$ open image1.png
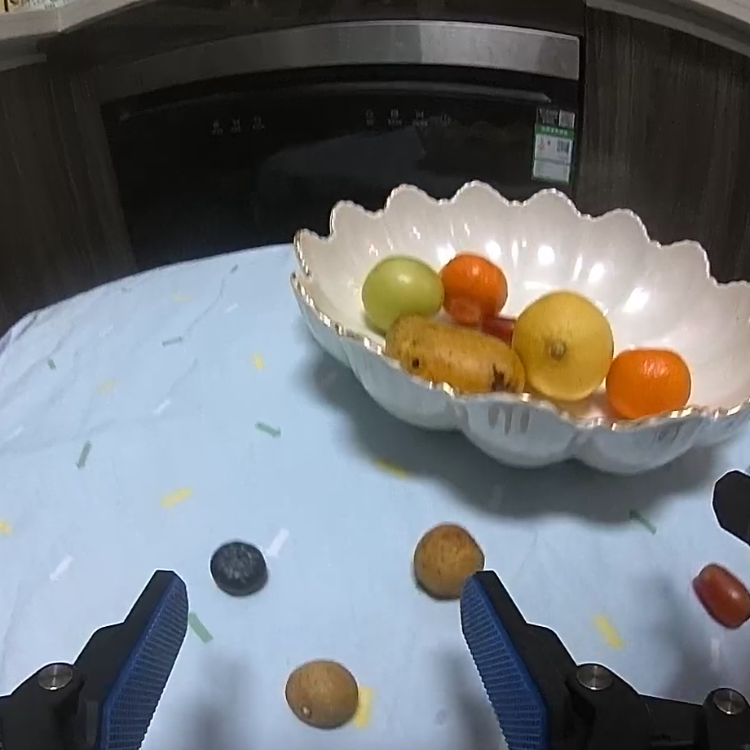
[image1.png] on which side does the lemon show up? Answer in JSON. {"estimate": "right"}
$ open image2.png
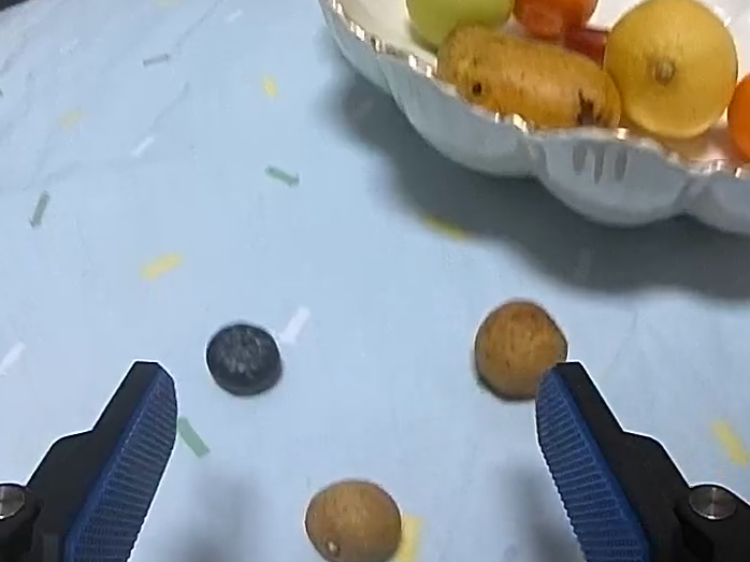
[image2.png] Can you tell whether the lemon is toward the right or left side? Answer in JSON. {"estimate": "right"}
